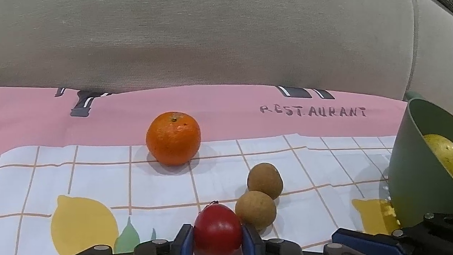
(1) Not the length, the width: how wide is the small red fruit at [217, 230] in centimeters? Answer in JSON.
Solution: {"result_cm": 2.9}
